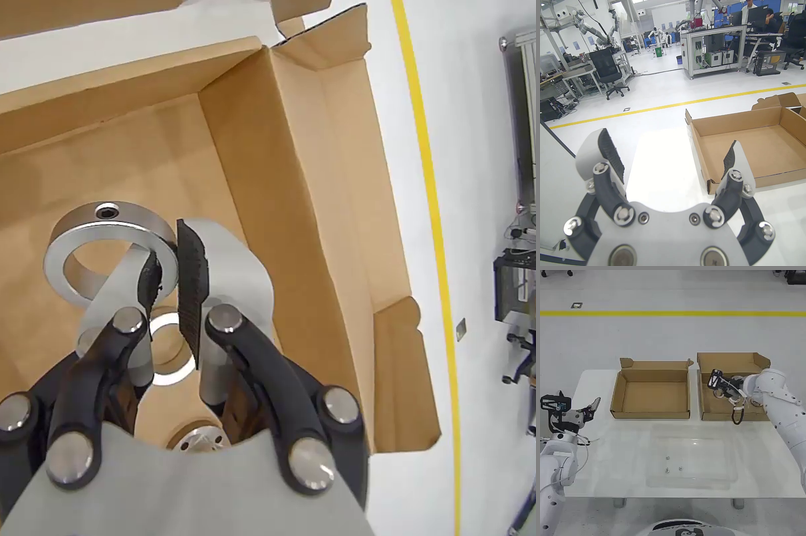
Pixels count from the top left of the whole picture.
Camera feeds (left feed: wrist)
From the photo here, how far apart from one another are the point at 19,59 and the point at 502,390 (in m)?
3.777

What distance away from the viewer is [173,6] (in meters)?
0.183

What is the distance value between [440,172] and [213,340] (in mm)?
2122

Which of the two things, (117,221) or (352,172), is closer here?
(117,221)

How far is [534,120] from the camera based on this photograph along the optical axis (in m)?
2.378

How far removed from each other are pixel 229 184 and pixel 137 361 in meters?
0.171

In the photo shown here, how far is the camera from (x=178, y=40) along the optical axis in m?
0.194

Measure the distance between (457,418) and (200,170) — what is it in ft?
9.944

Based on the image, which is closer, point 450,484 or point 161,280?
point 161,280

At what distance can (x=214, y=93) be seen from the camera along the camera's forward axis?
19.6cm

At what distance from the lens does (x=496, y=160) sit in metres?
2.322

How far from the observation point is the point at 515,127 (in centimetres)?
245.2

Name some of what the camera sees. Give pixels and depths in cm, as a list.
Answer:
- open brown cardboard box (309, 168): 20.3 cm

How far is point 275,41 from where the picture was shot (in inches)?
9.78

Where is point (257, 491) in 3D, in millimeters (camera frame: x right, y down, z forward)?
(-2, 38, 58)

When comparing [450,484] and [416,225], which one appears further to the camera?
[450,484]

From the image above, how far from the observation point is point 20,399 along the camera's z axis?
6.4cm

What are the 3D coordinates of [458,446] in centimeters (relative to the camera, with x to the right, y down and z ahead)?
(141.8, 134.8, 276.9)
